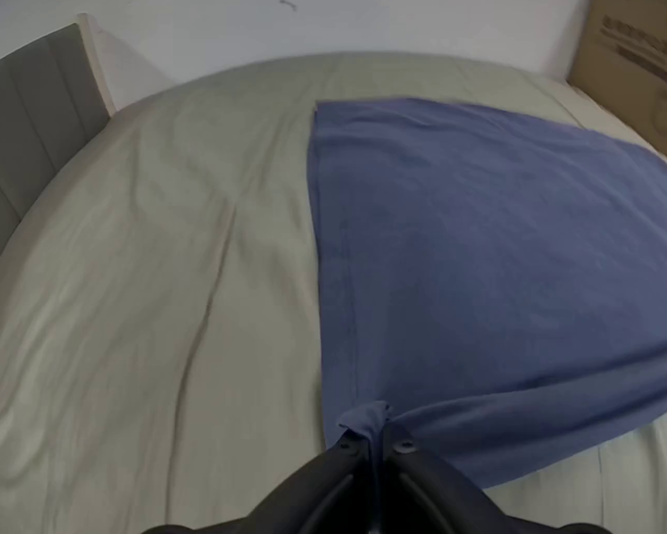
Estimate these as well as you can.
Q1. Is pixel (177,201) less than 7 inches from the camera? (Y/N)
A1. N

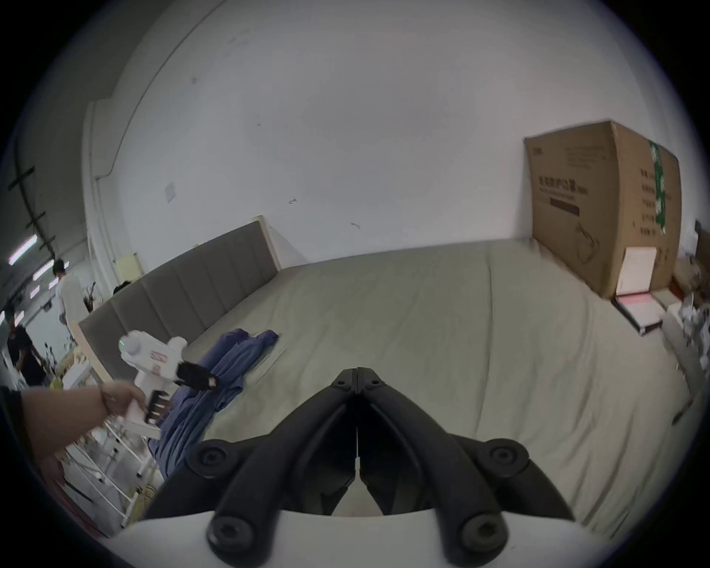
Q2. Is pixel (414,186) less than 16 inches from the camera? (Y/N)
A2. N

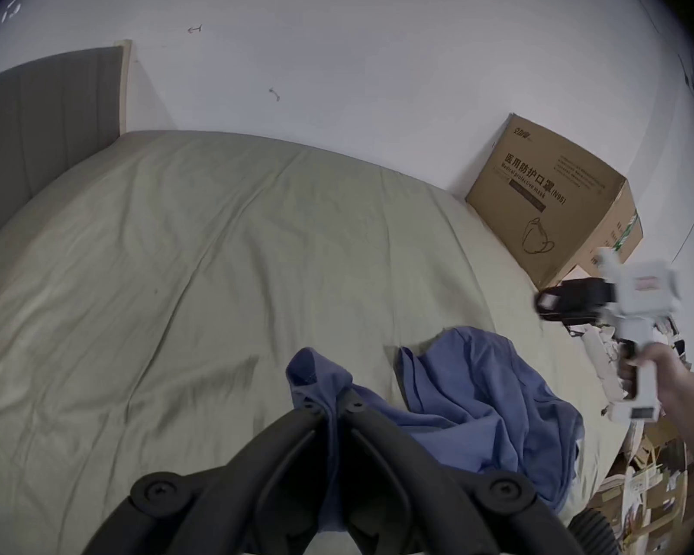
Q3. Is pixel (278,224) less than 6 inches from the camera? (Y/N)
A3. N

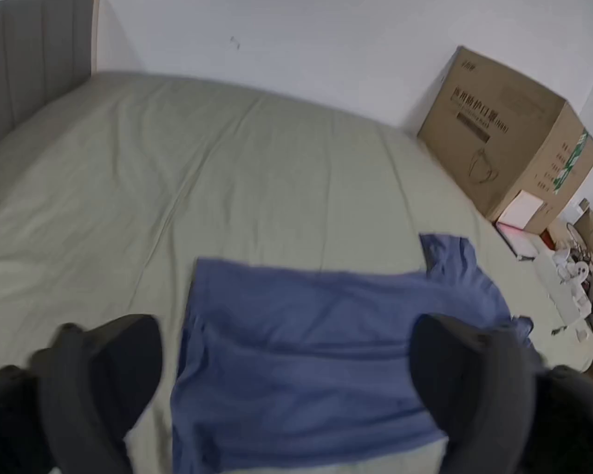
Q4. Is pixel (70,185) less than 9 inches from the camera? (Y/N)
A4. N

